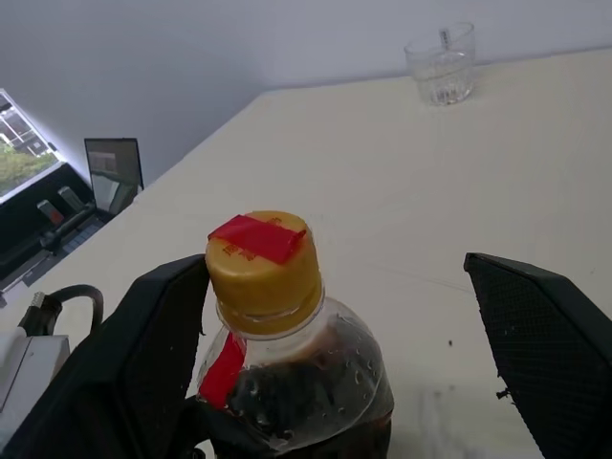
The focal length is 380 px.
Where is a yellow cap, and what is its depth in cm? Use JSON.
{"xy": [266, 296], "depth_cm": 8.5}
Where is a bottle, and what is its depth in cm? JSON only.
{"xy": [294, 368], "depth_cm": 10.2}
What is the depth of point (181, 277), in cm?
8.1
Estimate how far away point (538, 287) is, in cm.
7.3
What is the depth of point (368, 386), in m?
0.12
